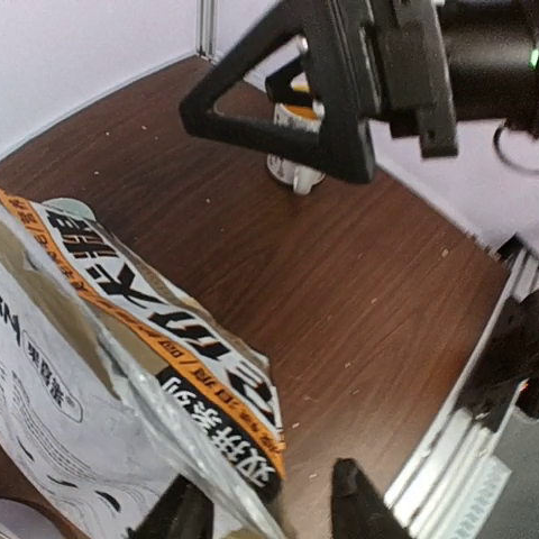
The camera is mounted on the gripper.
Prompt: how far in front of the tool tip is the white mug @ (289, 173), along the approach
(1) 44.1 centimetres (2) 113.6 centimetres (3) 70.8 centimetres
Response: 1

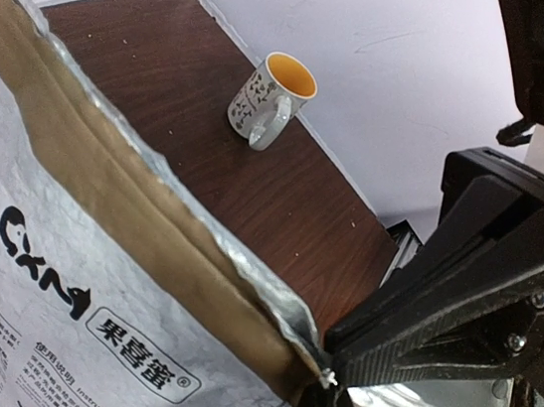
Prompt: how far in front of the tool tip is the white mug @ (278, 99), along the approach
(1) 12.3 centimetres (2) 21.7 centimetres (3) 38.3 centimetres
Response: 3

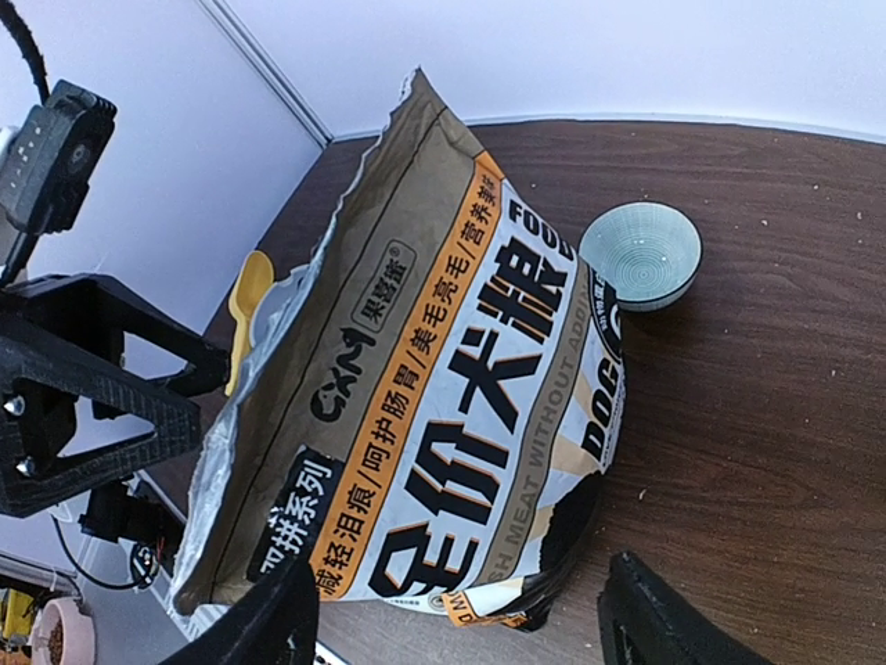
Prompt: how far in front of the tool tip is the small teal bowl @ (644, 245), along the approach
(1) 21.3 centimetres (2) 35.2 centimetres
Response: 2

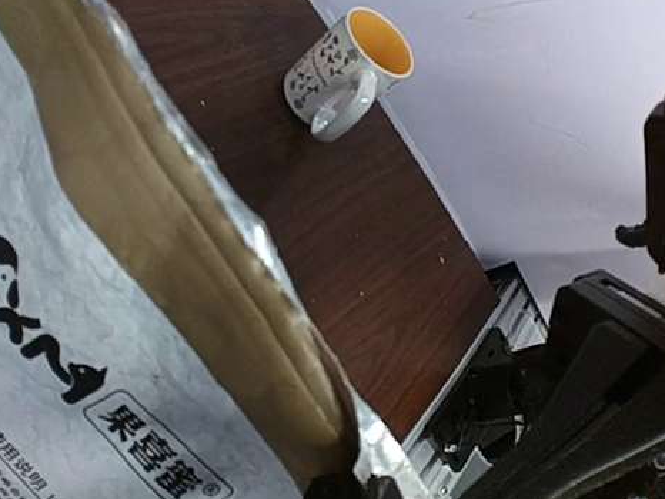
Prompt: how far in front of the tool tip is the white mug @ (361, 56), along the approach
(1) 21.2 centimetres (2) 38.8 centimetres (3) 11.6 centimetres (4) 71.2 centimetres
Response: 2

